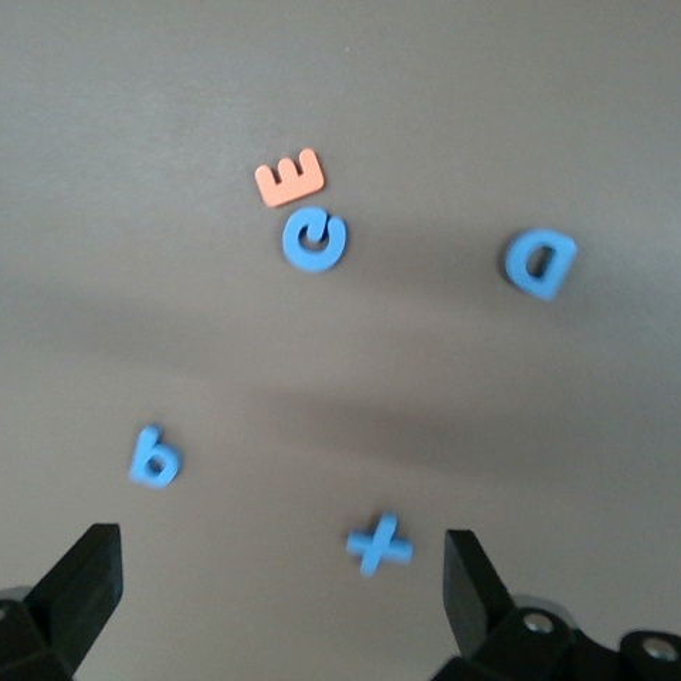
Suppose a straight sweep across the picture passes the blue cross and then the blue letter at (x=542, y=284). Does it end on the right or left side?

right

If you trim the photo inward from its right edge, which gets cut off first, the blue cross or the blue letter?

the blue letter

